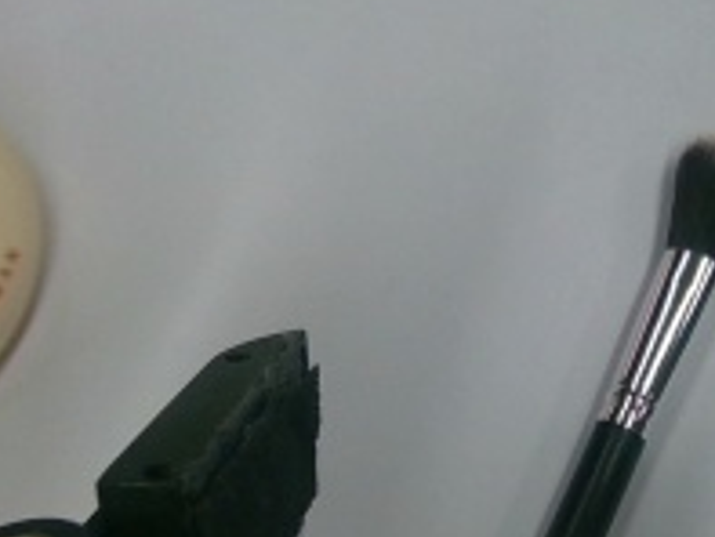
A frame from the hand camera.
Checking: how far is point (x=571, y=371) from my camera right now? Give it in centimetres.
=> Maybe 18.3 cm.
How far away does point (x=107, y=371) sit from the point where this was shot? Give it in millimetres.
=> Estimated at 216 mm.
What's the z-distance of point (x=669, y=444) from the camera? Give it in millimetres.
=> 170 mm from the camera.
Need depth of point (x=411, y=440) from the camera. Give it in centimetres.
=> It's roughly 18.6 cm from the lens.
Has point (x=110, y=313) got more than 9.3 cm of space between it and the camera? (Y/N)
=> Y.
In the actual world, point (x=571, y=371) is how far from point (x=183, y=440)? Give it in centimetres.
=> About 12.6 cm apart.
